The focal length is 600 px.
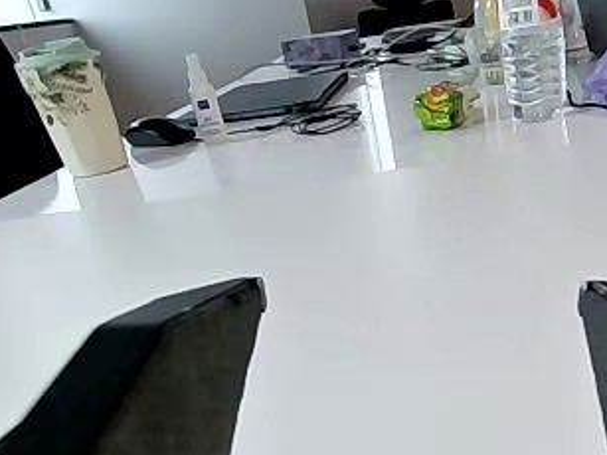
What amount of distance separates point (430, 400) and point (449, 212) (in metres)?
0.230

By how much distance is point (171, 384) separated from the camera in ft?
0.246

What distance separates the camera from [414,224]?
0.455 m

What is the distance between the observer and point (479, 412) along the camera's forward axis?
24.0cm

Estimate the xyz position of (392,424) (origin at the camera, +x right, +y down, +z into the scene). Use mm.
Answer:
(37, 84, 249)

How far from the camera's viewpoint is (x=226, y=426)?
9.0 cm

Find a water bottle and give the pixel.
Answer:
(530, 12)

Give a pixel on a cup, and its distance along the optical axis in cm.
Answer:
(72, 103), 78.3 cm

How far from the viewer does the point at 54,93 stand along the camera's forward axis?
0.774 m

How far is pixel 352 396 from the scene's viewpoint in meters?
0.275

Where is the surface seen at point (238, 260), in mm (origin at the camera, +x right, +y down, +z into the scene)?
(-47, 25, 467)

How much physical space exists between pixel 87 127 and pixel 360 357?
1.913 ft

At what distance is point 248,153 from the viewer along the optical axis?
79.4cm

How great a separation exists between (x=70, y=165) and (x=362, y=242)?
50.1cm

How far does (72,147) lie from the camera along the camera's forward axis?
79.8 cm
